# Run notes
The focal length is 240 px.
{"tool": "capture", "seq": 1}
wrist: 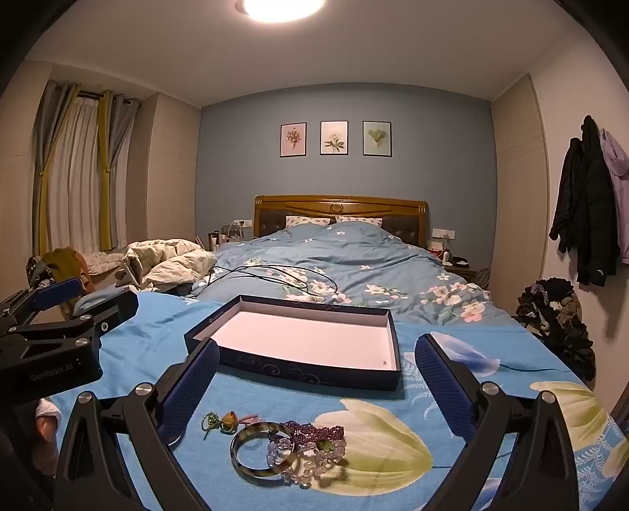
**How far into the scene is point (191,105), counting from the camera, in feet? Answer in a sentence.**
From the lens, point (191,105) is about 7 ft away.

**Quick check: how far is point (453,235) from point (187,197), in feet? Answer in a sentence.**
distance from point (453,235) to point (187,197) is roughly 10 ft

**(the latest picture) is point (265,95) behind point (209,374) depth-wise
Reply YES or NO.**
YES

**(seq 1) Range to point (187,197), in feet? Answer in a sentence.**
Seen from the camera, point (187,197) lies at a depth of 9 ft.

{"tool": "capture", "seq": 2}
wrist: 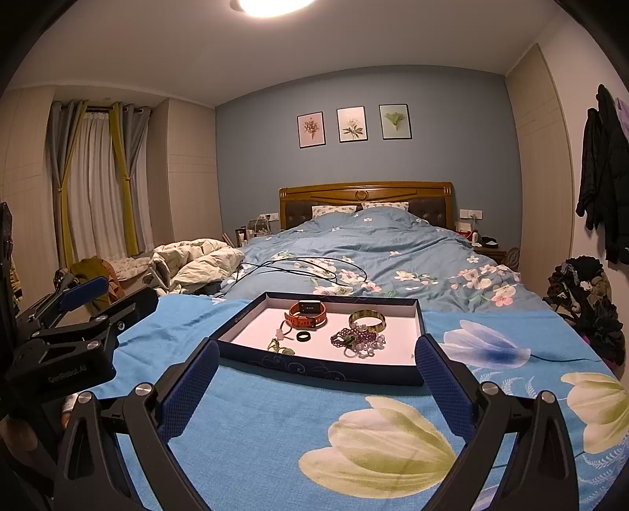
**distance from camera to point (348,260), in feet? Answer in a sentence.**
The camera is separated from point (348,260) by 4 ft.

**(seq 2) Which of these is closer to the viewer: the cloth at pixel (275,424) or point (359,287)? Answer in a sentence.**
Comparing how far the cloth at pixel (275,424) and point (359,287) are from the camera, the nearer is the cloth at pixel (275,424).

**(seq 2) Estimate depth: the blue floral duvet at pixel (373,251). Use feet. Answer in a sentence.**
The depth of the blue floral duvet at pixel (373,251) is 4 ft.

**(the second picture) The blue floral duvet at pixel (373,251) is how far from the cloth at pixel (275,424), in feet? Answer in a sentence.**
The distance from the cloth at pixel (275,424) to the blue floral duvet at pixel (373,251) is 4 ft.

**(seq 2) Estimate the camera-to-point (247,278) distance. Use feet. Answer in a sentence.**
The camera is separated from point (247,278) by 3 ft.

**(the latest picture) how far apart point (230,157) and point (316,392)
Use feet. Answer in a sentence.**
Measured point to point, point (230,157) and point (316,392) are 10 ft apart.

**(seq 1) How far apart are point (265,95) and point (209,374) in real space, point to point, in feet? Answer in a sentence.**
The 3D distance between point (265,95) and point (209,374) comes to 10 ft.

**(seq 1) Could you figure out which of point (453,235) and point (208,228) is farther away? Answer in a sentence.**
Between point (453,235) and point (208,228), the one lying at greater depth is point (208,228).

